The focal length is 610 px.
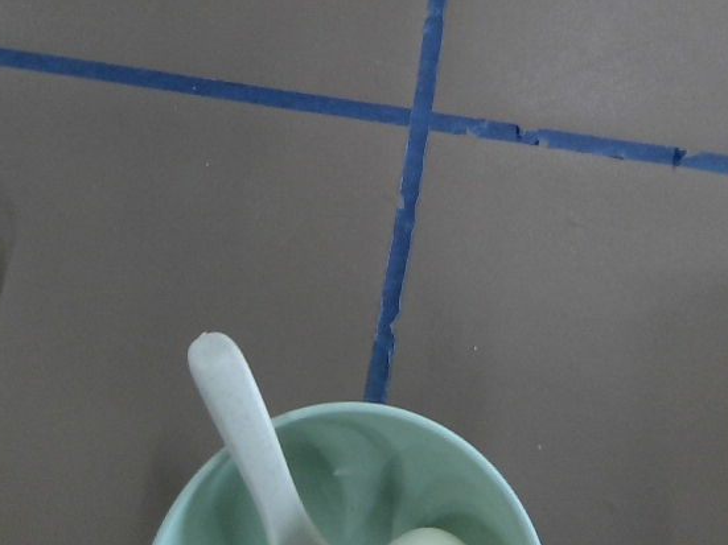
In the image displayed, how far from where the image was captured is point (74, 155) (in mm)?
301

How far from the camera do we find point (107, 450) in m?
0.27

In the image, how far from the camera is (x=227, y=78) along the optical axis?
309mm

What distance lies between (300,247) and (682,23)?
0.757 feet

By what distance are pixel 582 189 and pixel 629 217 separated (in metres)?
0.03

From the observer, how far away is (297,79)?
1.012 ft

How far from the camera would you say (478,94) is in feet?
1.00

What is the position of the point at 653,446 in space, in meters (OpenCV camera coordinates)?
(0.127, 0.077, 0.264)

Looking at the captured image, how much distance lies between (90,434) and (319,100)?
0.615 feet

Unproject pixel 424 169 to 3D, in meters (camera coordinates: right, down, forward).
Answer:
(0.030, -0.050, 0.296)

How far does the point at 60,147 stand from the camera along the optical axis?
302 millimetres

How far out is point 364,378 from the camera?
0.896ft

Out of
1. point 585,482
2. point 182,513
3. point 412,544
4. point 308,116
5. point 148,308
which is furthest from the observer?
point 308,116

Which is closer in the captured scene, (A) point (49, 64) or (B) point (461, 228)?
(B) point (461, 228)

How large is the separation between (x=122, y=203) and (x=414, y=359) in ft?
0.51

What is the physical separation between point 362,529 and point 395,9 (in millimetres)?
252

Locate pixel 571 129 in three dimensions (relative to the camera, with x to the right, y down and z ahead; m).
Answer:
(0.103, -0.071, 0.300)

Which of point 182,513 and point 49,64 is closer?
point 182,513

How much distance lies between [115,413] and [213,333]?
5.4cm

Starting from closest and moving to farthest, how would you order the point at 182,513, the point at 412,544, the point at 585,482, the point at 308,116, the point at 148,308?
the point at 182,513
the point at 412,544
the point at 585,482
the point at 148,308
the point at 308,116

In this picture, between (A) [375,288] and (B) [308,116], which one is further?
(B) [308,116]

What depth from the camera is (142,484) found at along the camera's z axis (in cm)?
26.5

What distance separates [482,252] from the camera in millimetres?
286
